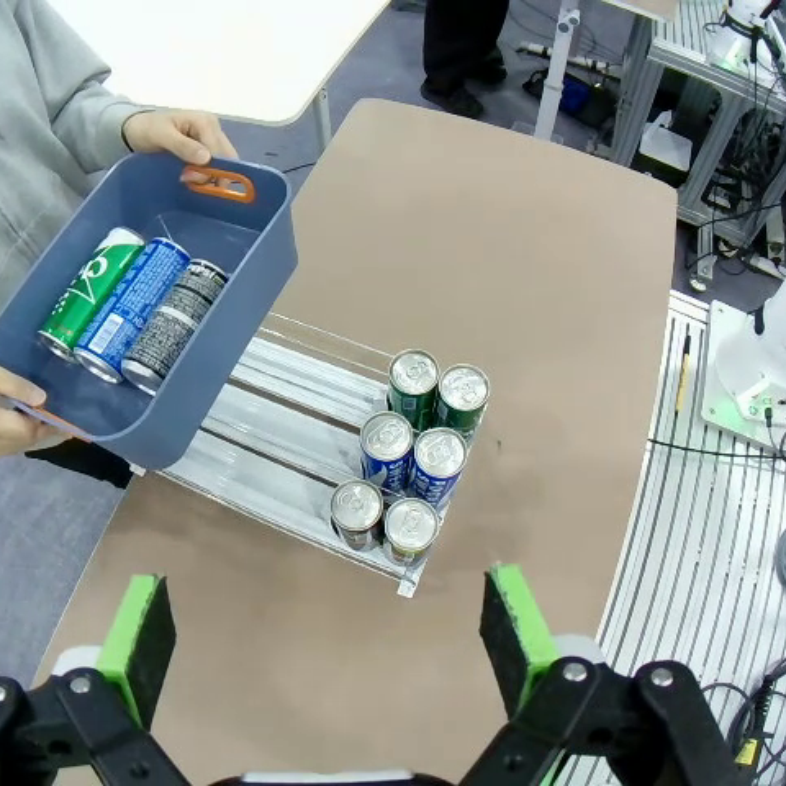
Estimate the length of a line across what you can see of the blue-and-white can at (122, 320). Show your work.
True size ≈ 13.8 cm
Opposite edges: (92, 373), (169, 241)
Apparent size = sqrt((169 - 92)^2 + (373 - 241)^2) = 153 px
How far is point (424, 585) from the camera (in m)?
0.64
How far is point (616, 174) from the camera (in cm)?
87.8
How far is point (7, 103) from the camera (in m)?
0.51
